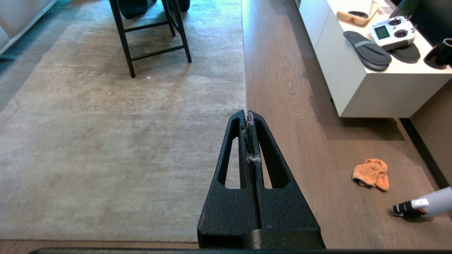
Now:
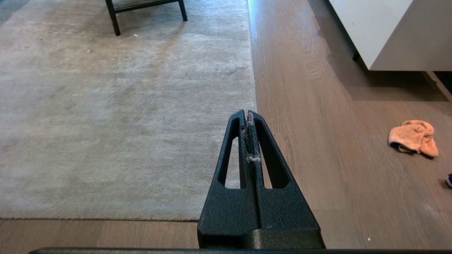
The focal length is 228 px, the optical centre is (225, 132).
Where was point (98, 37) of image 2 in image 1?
[116, 79]
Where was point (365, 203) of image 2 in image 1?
[329, 228]
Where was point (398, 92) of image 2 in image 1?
[365, 131]
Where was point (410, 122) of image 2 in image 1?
[370, 161]
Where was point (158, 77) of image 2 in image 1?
[169, 119]
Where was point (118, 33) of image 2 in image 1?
[133, 75]
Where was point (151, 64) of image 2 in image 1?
[162, 106]
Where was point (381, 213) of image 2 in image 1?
[340, 236]
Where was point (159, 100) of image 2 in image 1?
[171, 140]
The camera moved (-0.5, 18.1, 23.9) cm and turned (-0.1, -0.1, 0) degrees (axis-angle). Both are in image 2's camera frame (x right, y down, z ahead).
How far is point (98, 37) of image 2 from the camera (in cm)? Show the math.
Same point in image 1: (116, 79)
Lens distortion: small
Corrected for the turn = (116, 79) rotated by (0.1, 0.1, 0) degrees = (116, 79)
Shift in y = 79 - 37 = 42 px
Pixels from centre = 79 - 132 = -53 px
Depth = (focal length * move down - pixels from centre * move ahead) / shift = (228 * 18.1 - (-53) * 23.9) / 42 = (4126.8 - (-1266.7)) / 42 = 5393.5 / 42 = 128.4 cm
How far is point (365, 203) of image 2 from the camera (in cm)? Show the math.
Same point in image 1: (329, 228)
Lens distortion: small
Corrected for the turn = (329, 228) rotated by (0.1, 0.1, 0) degrees = (329, 228)
Shift in x = 329 - 365 = -36 px
Pixels from centre = 329 - 225 = 104 px
Depth = (focal length * move right - pixels from centre * move ahead) / shift = (228 * (-0.5) - 104 * 23.9) / (-36) = (-114 - 2485.6) / (-36) = -2599.6 / (-36) = 72.2 cm
